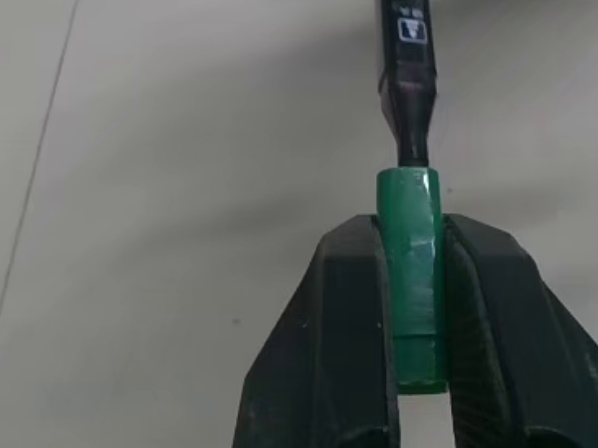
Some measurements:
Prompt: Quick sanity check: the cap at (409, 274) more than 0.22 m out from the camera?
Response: No

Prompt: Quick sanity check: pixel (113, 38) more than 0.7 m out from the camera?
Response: No

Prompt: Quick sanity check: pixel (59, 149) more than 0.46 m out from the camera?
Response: No

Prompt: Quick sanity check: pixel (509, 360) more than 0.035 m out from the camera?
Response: Yes

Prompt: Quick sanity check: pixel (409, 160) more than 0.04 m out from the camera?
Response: Yes

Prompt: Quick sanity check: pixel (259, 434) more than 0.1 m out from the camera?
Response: No

